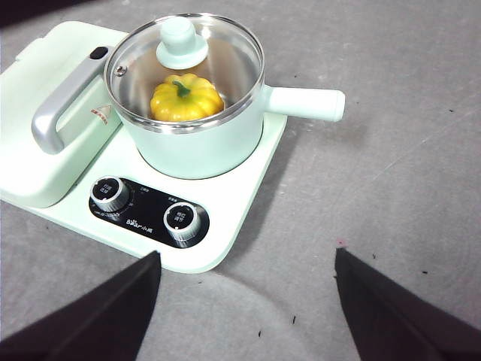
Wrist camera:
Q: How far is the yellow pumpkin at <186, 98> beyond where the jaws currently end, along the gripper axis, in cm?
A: 26.7 cm
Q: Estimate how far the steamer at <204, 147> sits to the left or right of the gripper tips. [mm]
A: Left 41 mm
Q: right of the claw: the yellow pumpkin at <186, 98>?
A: No
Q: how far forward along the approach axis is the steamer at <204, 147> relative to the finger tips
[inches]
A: 8.2 in
